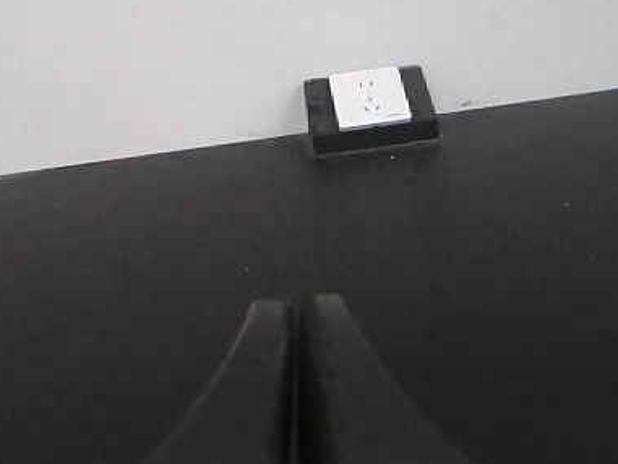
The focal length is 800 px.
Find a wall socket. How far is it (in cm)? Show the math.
Position in the image: (369, 98)
Opposite edges: (334, 103), (405, 92)
Size in pixels = sqrt((405 - 334)^2 + (103 - 92)^2) = 72 px
Physical size ≈ 8.4 cm
Distance = focal length * physical size / size in pixels = 800 * 8.4 / 72 = 93.3 cm
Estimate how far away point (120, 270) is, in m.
0.692
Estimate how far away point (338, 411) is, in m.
0.085
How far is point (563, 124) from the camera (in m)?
0.913
